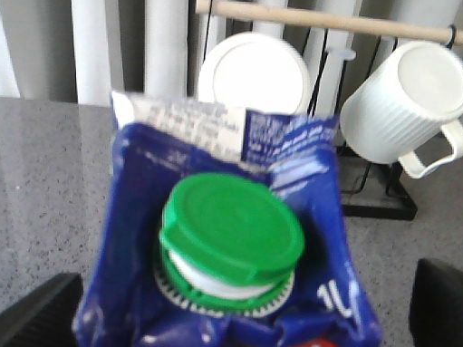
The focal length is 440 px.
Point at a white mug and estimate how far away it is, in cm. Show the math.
Position in the image: (416, 95)
Edges: (373, 72), (461, 156)
Size in the image = √((461 - 373)² + (156 - 72)²) = 122 px
Physical size ≈ 10.0 cm
Depth = focal length · physical size / size in the image = 440 · 10.0 / 122 = 36.1 cm
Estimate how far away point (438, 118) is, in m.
0.353
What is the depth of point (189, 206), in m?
0.094
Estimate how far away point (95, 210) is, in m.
0.397
